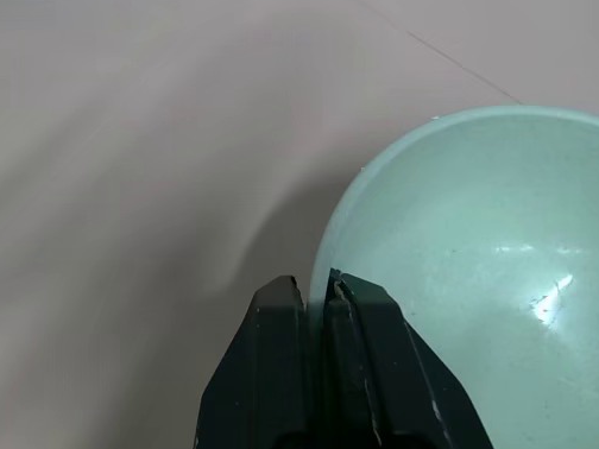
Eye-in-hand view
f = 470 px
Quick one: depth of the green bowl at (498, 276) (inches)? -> 5.7 inches from the camera.
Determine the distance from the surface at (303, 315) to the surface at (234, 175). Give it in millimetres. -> About 107 millimetres apart.
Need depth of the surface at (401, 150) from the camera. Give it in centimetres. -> Roughly 10.4 centimetres from the viewpoint.
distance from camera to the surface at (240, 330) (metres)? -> It's roughly 0.072 metres from the lens.
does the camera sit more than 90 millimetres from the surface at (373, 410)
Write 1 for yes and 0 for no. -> 0
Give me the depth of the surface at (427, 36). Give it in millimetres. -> Roughly 271 millimetres from the viewpoint.
